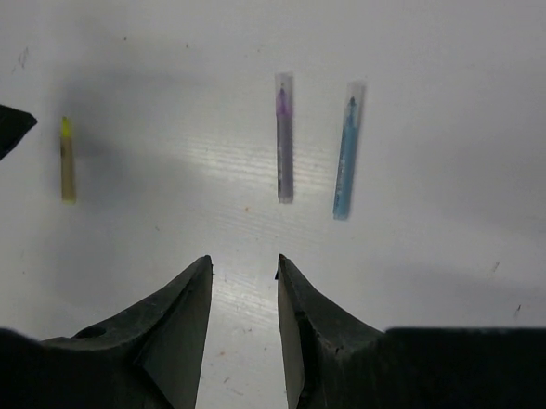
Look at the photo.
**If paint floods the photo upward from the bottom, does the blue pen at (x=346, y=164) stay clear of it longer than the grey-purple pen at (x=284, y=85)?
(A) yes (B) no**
B

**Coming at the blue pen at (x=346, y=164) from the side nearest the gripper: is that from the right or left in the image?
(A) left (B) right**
A

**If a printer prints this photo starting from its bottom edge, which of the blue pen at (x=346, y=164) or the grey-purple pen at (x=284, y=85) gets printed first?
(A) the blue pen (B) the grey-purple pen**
A

